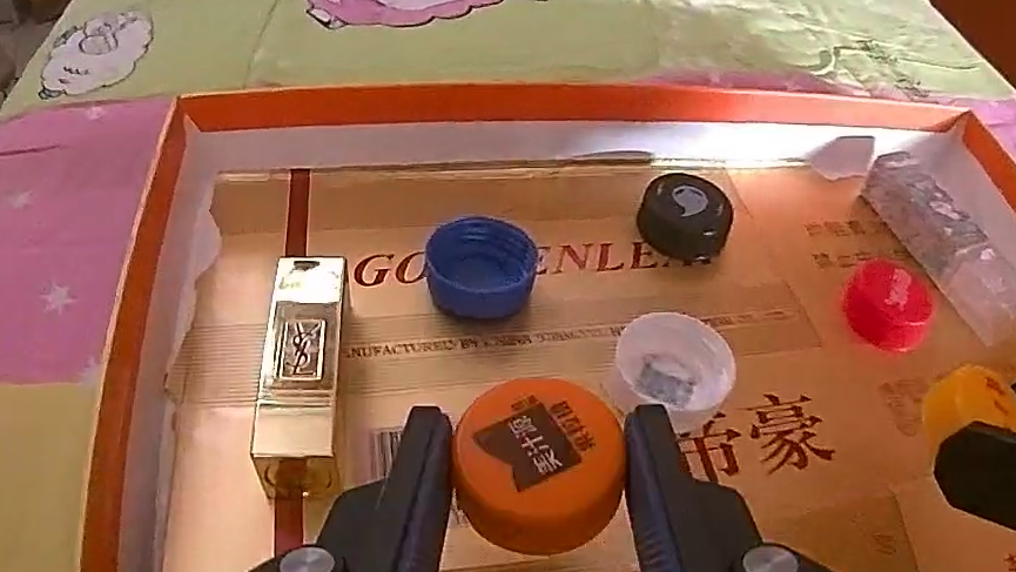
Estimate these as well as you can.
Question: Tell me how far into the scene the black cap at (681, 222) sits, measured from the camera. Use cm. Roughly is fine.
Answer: 22 cm

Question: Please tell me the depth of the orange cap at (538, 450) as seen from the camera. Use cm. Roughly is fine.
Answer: 12 cm

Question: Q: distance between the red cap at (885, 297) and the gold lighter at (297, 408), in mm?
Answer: 168 mm

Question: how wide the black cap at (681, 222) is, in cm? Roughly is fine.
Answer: 3 cm

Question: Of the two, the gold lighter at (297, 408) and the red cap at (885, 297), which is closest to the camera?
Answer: the gold lighter

